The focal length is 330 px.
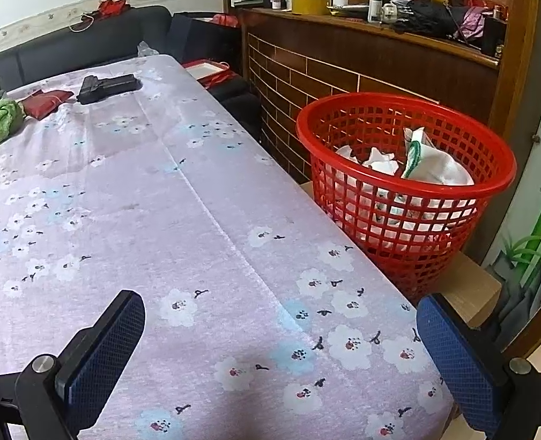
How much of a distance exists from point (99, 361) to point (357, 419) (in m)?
0.114

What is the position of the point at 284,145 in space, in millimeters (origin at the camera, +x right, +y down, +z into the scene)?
(49, -252, 1099)

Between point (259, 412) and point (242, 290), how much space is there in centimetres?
7.6

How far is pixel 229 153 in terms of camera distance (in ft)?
1.042

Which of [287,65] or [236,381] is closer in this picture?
[236,381]

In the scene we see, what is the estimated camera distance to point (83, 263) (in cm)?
20.9

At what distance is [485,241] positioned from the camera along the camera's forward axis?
626 millimetres

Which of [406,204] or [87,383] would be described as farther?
[406,204]

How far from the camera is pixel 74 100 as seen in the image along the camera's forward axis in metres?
0.492

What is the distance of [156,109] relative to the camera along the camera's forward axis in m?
0.428

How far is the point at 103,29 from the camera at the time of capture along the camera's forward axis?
4.169 feet

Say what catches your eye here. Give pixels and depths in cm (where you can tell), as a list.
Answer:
- green crumpled wad (2, 118)
- red mesh basket (404, 177)
- cluttered wooden counter (372, 42): 59.0 cm

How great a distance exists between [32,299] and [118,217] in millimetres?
98

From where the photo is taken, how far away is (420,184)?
0.204 meters

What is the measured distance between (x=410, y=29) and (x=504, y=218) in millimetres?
454

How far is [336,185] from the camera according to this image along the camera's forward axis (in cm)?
25.8

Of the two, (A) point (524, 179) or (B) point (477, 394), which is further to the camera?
(A) point (524, 179)

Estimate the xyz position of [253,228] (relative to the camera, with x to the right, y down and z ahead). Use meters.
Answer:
(-0.012, 0.006, 0.232)
